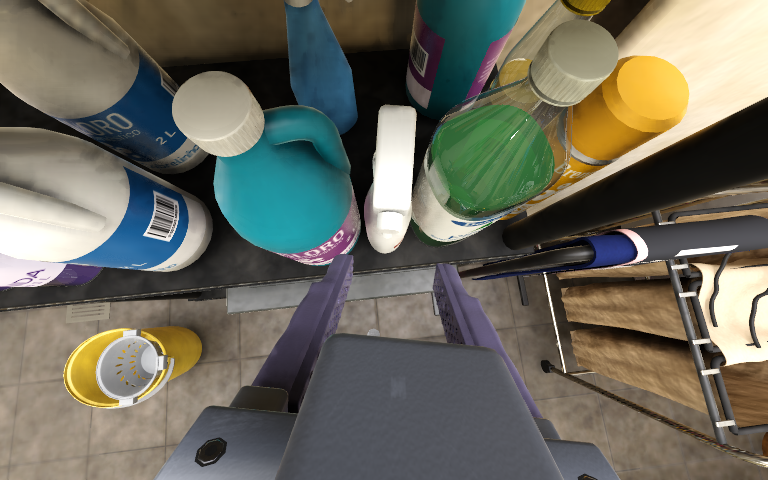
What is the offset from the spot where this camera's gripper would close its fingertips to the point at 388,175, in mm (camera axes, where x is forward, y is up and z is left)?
(0, 58, 3)

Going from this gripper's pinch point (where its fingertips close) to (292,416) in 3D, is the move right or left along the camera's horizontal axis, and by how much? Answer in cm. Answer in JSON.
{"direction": "left", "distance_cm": 2.4}

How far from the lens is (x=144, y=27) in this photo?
43.3 cm

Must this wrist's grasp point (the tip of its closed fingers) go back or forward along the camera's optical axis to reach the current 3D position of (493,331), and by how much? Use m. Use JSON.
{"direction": "back", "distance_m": 0.062}

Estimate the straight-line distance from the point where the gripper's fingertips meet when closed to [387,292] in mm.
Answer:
492

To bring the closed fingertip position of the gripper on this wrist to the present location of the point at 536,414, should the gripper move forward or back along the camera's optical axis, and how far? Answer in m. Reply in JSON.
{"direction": "back", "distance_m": 0.095}

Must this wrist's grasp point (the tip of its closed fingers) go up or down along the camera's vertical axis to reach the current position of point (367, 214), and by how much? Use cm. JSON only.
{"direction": "up", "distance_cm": 4.8}

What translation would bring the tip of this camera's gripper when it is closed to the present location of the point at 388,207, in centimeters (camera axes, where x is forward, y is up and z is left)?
(0.0, 3.9, 0.3)

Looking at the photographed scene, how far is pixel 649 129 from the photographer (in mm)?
196

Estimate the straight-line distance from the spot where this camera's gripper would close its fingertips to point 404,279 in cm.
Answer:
49.5

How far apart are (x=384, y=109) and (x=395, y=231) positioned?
7.6cm

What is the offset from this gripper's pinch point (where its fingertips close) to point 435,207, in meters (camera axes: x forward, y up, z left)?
(0.111, 0.052, -0.046)

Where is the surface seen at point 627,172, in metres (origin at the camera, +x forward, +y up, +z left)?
(0.219, 0.054, -0.193)

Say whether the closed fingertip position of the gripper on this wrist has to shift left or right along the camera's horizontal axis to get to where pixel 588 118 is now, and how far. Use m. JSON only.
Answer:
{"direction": "right", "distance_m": 0.155}

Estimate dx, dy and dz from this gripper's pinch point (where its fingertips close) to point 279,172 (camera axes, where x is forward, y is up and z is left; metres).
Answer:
(0.027, 0.067, 0.079)

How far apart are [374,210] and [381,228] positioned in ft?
0.05

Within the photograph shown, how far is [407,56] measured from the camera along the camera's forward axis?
0.49 m

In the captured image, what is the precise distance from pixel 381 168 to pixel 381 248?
22.0 centimetres

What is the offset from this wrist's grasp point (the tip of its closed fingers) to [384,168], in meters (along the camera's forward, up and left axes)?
(0.001, 0.063, 0.006)

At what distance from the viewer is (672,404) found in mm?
1293
